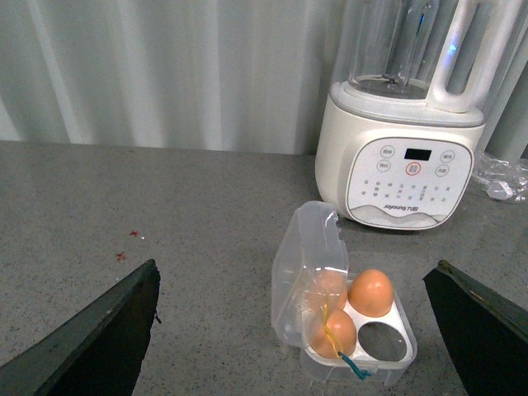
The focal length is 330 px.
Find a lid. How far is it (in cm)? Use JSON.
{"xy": [310, 263], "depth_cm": 23.2}
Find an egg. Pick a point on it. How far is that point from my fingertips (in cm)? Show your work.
Where the fingertips would meet: at (292, 272), depth: about 10.2 cm
Egg: at (371, 293), depth: about 31.0 cm
Forward = object depth - fingertip depth = 31.0 - 10.2 = 20.8 cm
Right of the fingertips: about 9.3 cm
Down from the fingertips: about 6.3 cm
Total distance = sqrt(forward^2 + right^2 + down^2) = sqrt(20.8^2 + 9.3^2 + 6.3^2) = 23.6 cm
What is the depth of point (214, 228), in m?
0.471
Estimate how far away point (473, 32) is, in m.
0.384
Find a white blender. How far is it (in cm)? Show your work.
Location: (418, 62)
Opposite edges: (330, 89), (484, 120)
Span in pixels = sqrt((484 - 330)^2 + (120 - 89)^2) = 157 px
Actual span: about 19.9 cm
Depth = focal length * actual span / span in pixels = 330 * 19.9 / 157 = 41.8 cm
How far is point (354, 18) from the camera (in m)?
0.443
